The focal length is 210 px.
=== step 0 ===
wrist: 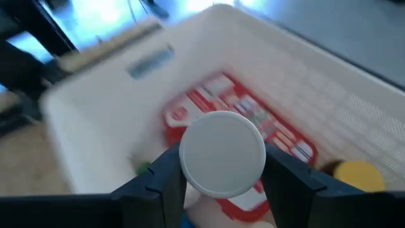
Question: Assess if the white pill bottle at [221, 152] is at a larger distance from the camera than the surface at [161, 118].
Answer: No

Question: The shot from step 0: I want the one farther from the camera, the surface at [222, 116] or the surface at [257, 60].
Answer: surface at [257, 60]

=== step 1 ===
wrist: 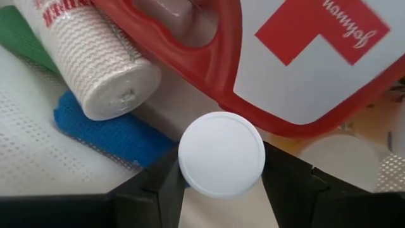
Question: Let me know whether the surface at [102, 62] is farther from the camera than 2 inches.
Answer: Yes

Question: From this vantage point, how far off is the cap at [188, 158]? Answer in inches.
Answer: 3.3

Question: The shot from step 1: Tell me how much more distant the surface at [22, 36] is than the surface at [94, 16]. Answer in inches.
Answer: 1.7

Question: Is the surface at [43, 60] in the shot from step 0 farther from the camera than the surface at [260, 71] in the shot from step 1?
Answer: Yes

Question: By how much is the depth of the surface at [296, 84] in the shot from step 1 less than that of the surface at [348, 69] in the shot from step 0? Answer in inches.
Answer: 5.9

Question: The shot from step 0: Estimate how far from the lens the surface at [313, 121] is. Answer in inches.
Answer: 12.2

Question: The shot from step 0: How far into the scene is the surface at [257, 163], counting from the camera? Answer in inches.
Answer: 3.2

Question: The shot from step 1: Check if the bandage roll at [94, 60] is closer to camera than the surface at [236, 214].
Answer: Yes

